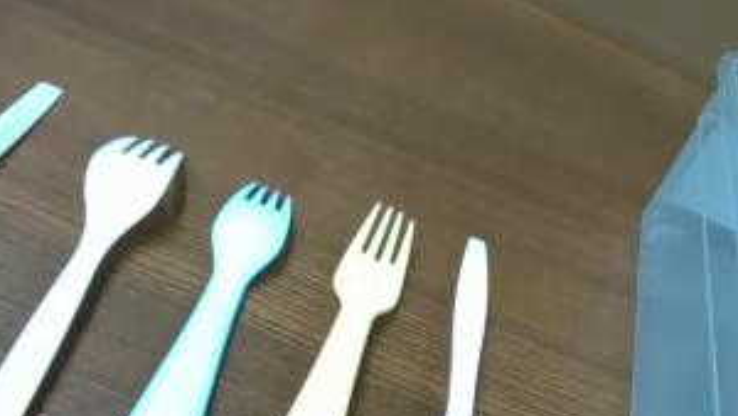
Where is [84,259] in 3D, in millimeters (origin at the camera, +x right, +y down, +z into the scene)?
(-91, 17, 281)

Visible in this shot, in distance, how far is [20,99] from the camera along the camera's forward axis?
33.5 cm

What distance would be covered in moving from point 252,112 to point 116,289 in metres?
0.122

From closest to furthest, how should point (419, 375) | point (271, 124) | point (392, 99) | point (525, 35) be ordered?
point (419, 375) → point (271, 124) → point (392, 99) → point (525, 35)

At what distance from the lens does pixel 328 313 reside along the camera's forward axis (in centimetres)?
30.0

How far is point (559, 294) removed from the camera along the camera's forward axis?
1.139 feet

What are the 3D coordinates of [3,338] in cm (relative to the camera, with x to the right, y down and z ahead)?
(-10.6, 3.8, 25.7)

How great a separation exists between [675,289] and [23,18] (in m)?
0.303

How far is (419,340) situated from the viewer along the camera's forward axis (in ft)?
0.992

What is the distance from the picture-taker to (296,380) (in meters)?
0.274

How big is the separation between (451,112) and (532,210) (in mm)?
77

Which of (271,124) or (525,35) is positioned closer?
(271,124)

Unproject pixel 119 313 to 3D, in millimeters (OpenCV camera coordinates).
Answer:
(-78, 34, 275)

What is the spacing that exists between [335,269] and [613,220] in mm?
165

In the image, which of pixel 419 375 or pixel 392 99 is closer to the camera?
pixel 419 375

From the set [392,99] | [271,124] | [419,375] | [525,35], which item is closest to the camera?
[419,375]

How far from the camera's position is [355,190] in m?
0.357

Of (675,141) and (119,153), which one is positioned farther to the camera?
(675,141)

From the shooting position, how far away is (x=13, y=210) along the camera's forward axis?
29.4 cm

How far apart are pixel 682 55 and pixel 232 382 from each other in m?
0.441

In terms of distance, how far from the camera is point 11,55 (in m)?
0.354

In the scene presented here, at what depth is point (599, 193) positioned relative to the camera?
41.8cm
